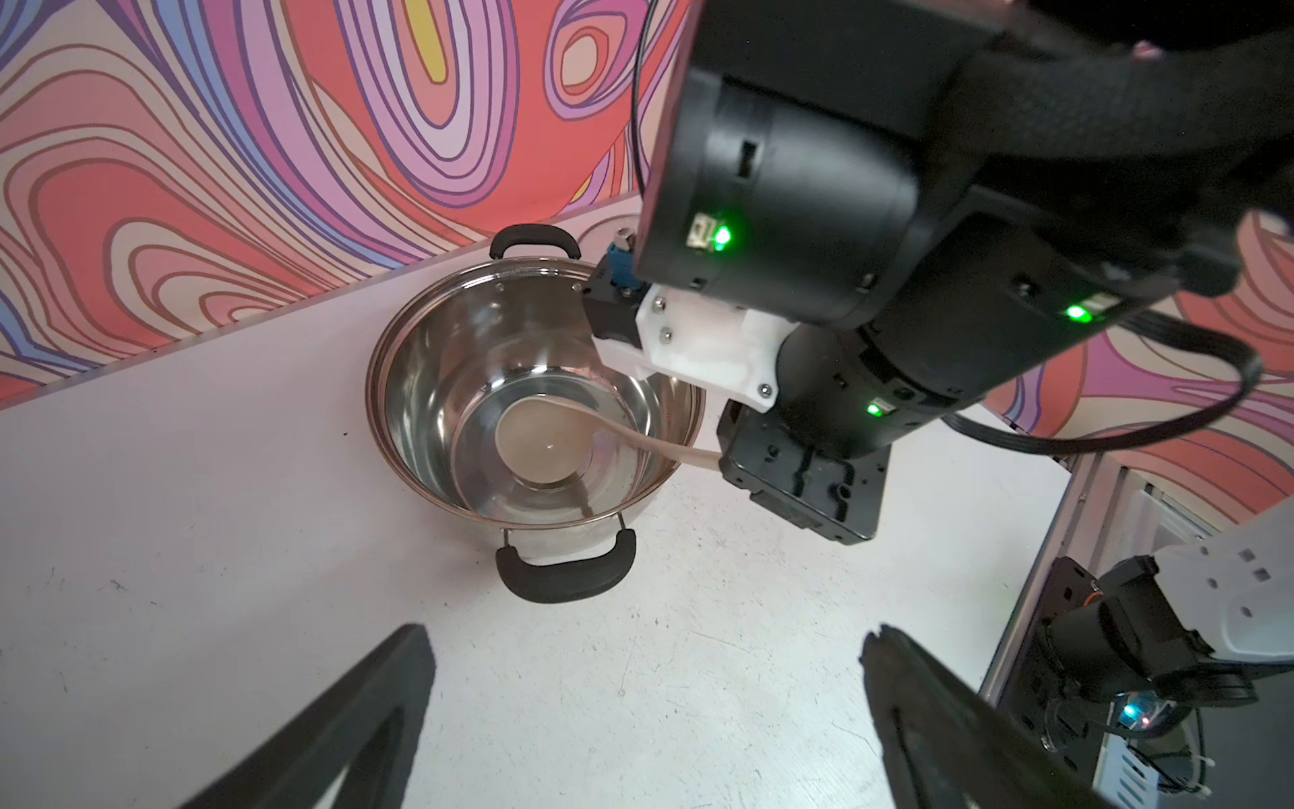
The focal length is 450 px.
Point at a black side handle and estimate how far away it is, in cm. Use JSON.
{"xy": [577, 580], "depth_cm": 26.5}
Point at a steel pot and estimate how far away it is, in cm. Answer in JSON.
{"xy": [492, 341], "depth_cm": 43.6}
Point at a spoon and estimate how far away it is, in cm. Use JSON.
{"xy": [546, 428], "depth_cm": 46.4}
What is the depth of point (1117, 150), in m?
0.076
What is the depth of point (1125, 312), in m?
0.103
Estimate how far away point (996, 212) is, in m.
0.094
